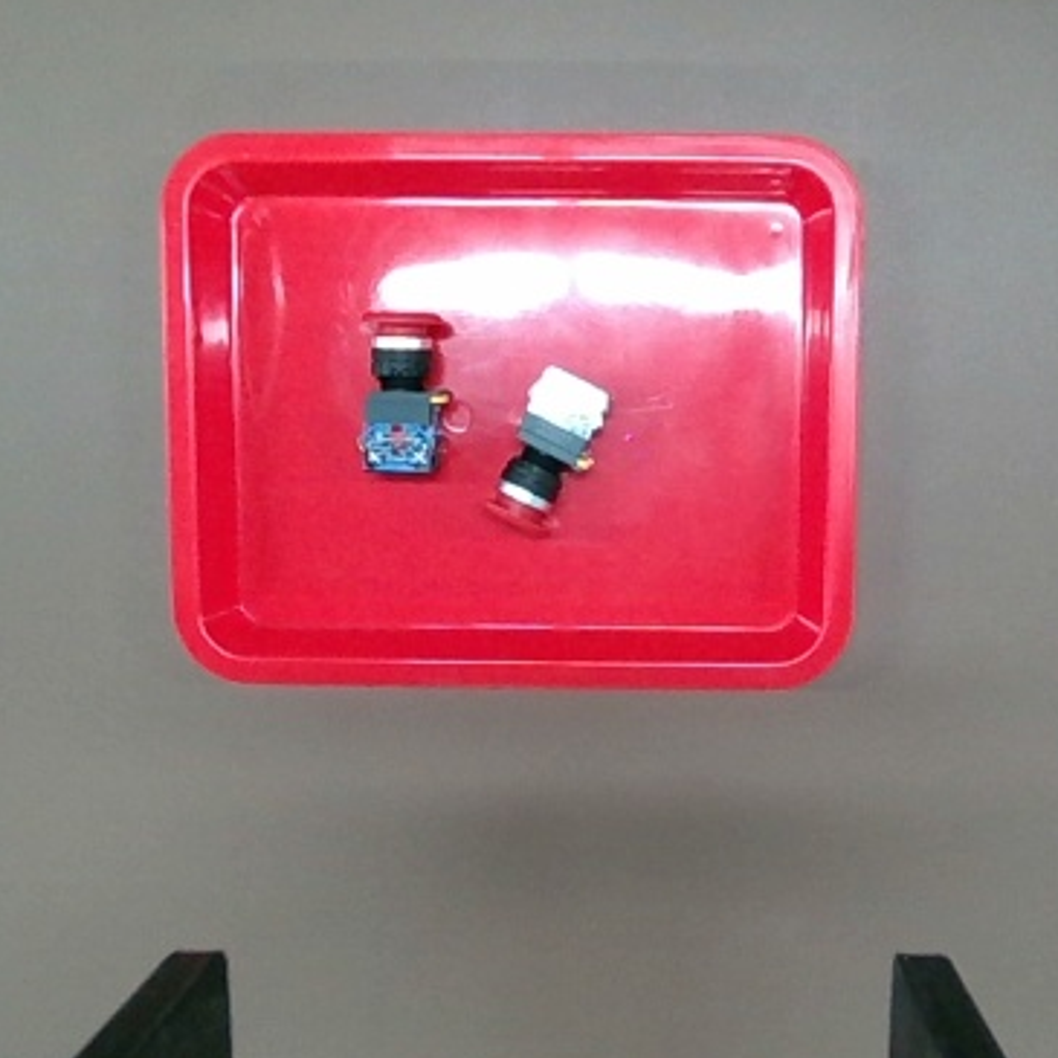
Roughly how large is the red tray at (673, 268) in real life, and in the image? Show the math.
Actual size ≈ 33.2 cm
Opposite edges: (169, 410), (856, 410)
Apparent size = 856 - 169 = 687 px
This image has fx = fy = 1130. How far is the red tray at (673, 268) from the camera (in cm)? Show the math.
Distance = focal length * actual size / apparent size = 1130 * 33.2 / 687 = 54.6 cm
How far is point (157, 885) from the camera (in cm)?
59.5
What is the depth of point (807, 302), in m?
0.559
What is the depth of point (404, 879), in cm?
59.4
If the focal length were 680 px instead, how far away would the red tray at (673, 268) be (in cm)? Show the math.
Distance = focal length * actual size / apparent size = 680 * 33.2 / 687 = 32.9 cm
